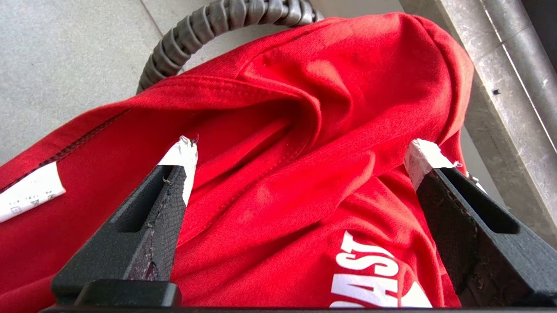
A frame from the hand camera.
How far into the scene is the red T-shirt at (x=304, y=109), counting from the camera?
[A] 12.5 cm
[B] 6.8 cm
[A]
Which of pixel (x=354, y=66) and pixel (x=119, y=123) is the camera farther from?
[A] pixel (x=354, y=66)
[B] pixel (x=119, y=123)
[A]
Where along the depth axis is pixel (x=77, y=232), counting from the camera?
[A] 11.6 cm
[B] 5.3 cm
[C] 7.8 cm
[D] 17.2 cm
[A]
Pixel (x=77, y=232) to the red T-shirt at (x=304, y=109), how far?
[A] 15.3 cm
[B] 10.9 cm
[B]
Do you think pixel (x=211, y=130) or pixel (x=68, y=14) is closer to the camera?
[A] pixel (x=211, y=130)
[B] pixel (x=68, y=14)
[A]
